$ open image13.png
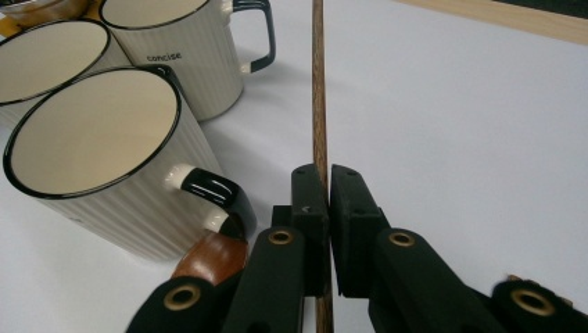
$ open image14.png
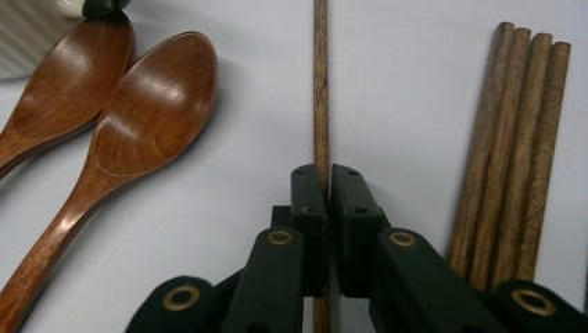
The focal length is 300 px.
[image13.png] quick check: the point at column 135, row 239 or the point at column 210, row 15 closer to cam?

Measured from the camera, the closer of the point at column 135, row 239 and the point at column 210, row 15 is the point at column 135, row 239.

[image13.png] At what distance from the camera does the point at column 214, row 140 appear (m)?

From where the picture was taken, the point at column 214, row 140 is about 0.265m away.

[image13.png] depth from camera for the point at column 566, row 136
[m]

The distance between the lens and the point at column 566, row 136 is 0.231m.

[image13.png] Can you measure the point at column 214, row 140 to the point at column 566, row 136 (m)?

distance from the point at column 214, row 140 to the point at column 566, row 136 is roughly 0.282m

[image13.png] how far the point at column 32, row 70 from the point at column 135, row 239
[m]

Going straight from the point at column 32, row 70 to the point at column 135, row 239 covers 0.158m.

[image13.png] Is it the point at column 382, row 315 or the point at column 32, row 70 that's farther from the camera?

When the point at column 382, row 315 and the point at column 32, row 70 are compared by camera distance, the farther is the point at column 32, row 70.

